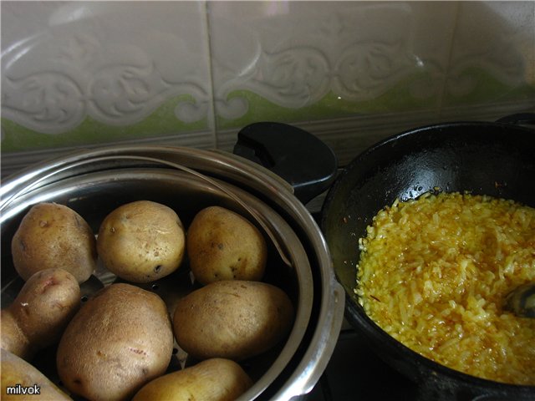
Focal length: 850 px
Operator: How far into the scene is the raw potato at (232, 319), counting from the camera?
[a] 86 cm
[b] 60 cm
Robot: [b] 60 cm
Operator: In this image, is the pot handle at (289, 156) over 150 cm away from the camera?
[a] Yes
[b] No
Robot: [b] No
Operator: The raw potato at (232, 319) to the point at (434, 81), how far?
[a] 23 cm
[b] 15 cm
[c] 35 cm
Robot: [c] 35 cm
